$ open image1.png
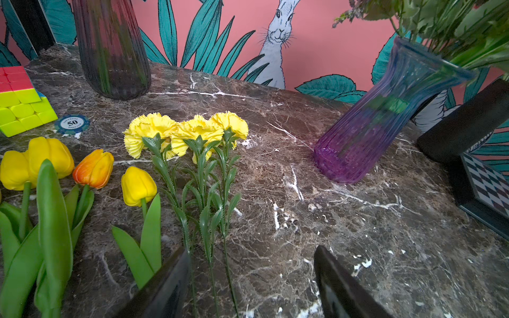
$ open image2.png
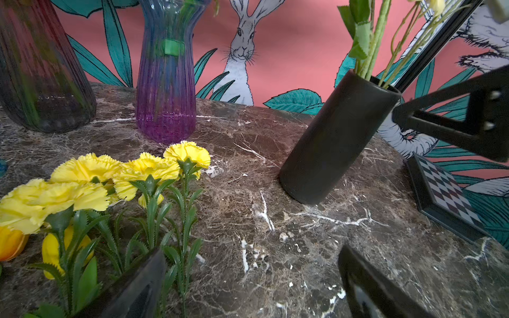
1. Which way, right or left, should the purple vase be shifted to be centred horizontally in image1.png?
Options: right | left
left
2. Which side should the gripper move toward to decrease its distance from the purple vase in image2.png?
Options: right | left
left
